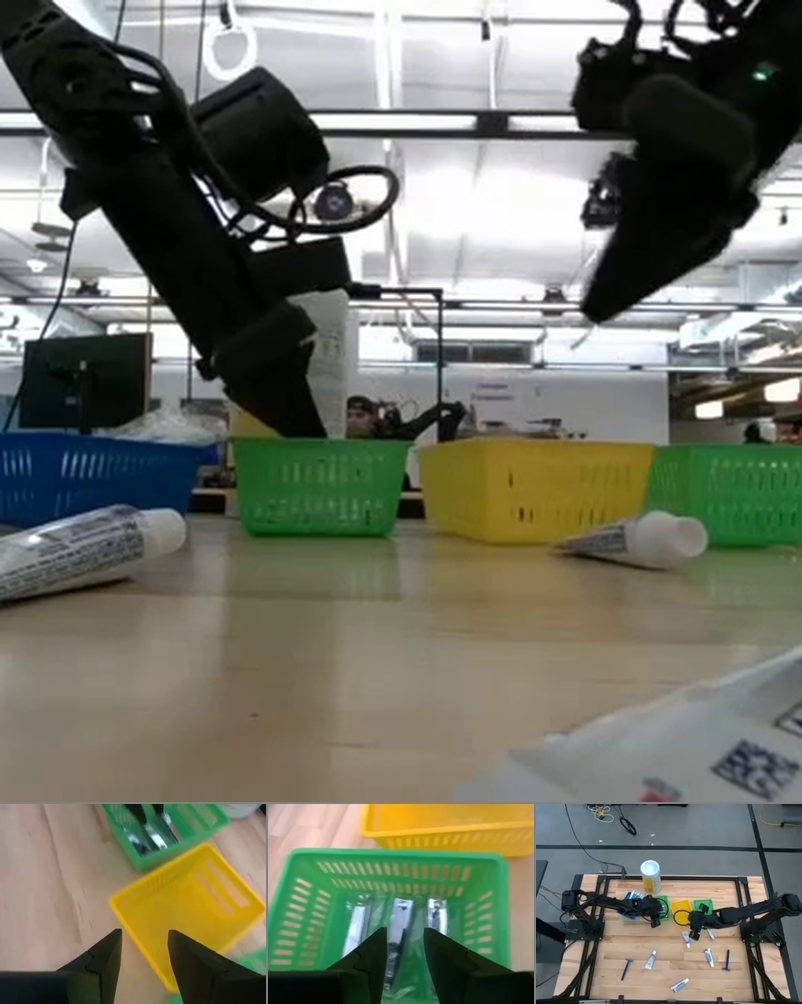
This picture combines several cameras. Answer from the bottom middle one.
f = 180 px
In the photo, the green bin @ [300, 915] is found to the left of the gripper.
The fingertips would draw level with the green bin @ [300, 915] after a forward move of 34 mm.
